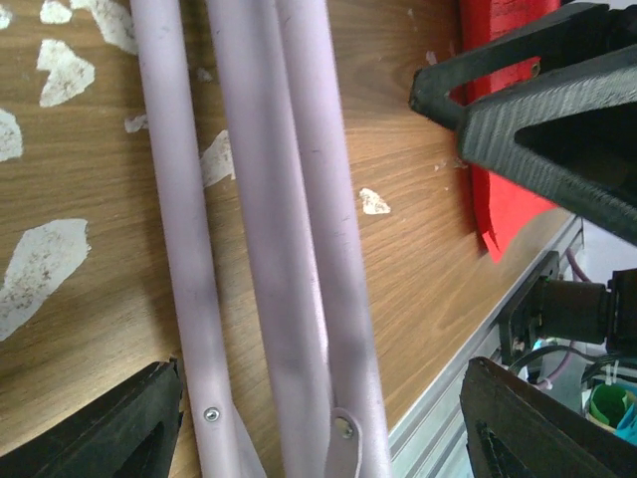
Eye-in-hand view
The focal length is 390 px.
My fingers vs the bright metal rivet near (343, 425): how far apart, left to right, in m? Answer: right 0.006
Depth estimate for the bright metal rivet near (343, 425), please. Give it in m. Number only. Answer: 0.104
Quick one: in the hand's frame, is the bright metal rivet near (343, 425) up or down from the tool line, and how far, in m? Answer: down 0.017
